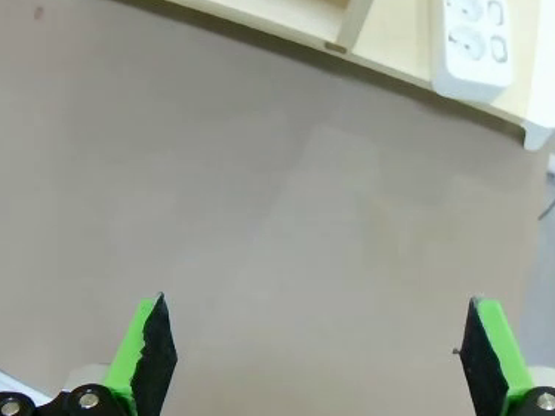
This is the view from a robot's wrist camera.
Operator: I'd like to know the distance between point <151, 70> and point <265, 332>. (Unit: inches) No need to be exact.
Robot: ~11 inches
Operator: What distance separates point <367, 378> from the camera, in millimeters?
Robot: Depth: 483 millimeters.
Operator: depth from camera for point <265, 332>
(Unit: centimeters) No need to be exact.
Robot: It's roughly 49 centimeters from the lens.
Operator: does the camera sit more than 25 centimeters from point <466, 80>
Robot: Yes.
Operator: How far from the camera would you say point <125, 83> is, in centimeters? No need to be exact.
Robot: Around 53 centimeters.
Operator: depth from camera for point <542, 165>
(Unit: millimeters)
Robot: That's 541 millimeters.
